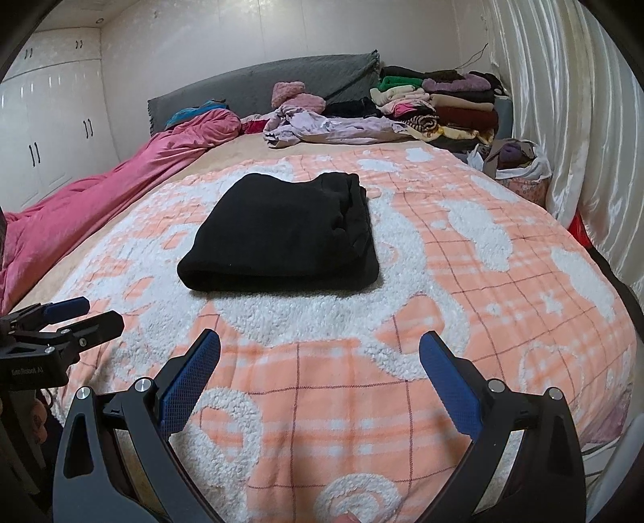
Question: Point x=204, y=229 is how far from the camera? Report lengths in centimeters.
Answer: about 26.5 centimeters

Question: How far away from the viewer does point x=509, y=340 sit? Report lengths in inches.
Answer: about 6.3 inches

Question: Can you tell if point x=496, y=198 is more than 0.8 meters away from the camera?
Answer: no

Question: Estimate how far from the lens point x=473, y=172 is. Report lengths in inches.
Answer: about 19.6 inches

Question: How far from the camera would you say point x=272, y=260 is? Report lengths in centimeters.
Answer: about 22.7 centimeters

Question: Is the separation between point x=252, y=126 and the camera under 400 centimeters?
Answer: yes

